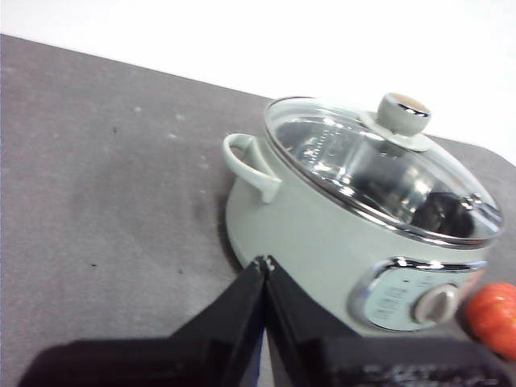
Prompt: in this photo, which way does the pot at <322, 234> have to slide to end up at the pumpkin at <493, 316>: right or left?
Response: right

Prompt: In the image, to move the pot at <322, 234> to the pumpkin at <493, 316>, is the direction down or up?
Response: down

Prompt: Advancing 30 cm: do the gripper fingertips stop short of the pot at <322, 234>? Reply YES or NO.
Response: NO

